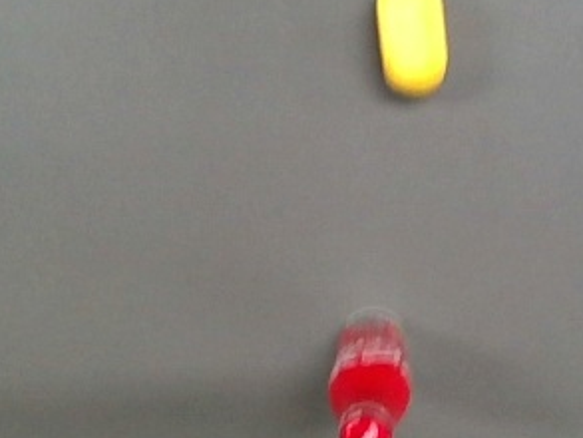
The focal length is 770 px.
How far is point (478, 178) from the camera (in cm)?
56.6
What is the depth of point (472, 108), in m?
0.556
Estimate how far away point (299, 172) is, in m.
0.565
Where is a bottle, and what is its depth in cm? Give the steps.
Location: (369, 389)
Opposite edges: (329, 389), (410, 389)
Size in the image = 410 - 329 = 81 px
Actual size ≈ 5.1 cm
Distance = focal length × actual size / size in the image = 770 × 5.1 / 81 = 48.5 cm
